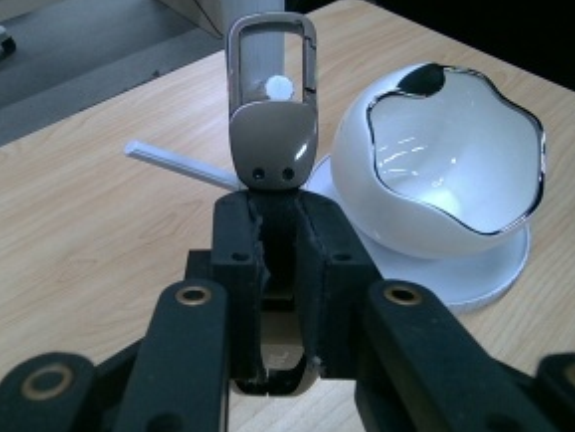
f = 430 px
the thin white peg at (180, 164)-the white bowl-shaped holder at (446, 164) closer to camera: The thin white peg.
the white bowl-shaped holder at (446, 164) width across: 137 mm.
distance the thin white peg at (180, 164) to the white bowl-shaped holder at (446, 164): 241 mm.
